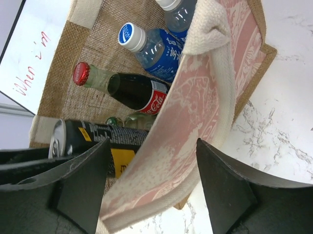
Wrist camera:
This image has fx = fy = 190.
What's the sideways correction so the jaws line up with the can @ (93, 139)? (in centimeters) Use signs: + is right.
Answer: -5.4
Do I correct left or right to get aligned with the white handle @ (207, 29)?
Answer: right
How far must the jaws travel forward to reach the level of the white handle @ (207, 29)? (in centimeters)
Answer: 3.6
